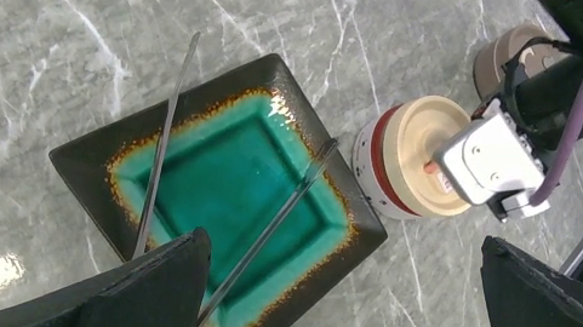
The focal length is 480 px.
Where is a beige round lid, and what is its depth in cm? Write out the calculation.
Pixel: (426, 121)
Edges: (426, 97), (426, 216)
Span in pixels = 216 - 97 = 119 px
Real span ~ 10.9 cm
Distance = focal length * real span / span in pixels = 480 * 10.9 / 119 = 44.0 cm
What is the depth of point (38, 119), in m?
0.341
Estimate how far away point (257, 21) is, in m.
0.457
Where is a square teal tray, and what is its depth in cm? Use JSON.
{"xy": [247, 130], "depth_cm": 41.6}
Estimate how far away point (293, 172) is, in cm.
43.3
